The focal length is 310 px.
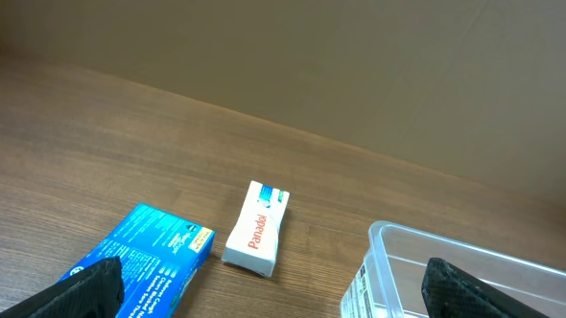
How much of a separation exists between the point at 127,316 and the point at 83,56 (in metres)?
0.56

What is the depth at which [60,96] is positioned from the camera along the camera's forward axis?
480 mm

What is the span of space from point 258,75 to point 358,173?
258mm

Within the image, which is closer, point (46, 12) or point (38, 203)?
point (38, 203)

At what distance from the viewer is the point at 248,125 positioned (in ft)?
1.92

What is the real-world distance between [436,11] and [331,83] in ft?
0.67

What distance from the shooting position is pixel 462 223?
510mm

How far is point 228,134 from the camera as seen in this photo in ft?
1.75

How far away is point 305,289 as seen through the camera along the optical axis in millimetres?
306

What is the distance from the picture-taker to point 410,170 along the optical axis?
624 millimetres

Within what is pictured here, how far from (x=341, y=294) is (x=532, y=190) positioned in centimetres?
61.0

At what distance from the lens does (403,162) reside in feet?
2.14

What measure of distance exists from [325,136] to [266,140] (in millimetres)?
146

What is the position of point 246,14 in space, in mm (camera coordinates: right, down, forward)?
(-64, -247, 534)

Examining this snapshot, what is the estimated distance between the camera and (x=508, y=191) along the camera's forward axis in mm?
686

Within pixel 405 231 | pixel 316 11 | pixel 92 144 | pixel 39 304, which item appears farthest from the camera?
pixel 316 11

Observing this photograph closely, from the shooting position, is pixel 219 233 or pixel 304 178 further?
pixel 304 178

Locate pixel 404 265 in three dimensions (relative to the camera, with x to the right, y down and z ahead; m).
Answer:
(0.108, 0.096, 0.279)

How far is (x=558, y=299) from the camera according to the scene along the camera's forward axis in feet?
0.96

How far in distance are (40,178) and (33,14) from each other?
40.6cm

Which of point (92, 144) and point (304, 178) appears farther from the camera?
point (304, 178)

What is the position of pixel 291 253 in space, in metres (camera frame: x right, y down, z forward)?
(0.009, 0.104, 0.342)

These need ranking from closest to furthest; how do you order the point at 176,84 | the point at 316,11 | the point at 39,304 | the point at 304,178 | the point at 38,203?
1. the point at 39,304
2. the point at 38,203
3. the point at 304,178
4. the point at 316,11
5. the point at 176,84
